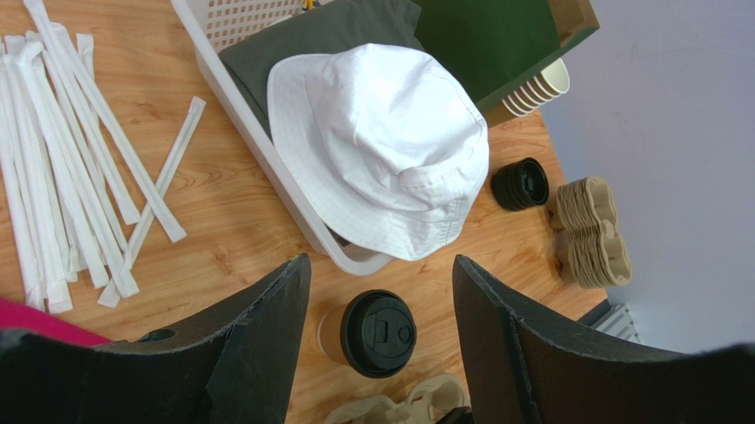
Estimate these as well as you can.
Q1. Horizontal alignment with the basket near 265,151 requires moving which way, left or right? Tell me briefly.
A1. The answer is left.

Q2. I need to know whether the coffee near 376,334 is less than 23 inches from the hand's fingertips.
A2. Yes.

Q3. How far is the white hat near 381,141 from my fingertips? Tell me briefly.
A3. Roughly 8.5 inches.

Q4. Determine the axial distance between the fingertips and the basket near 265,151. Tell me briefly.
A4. The basket near 265,151: 7.8 inches.

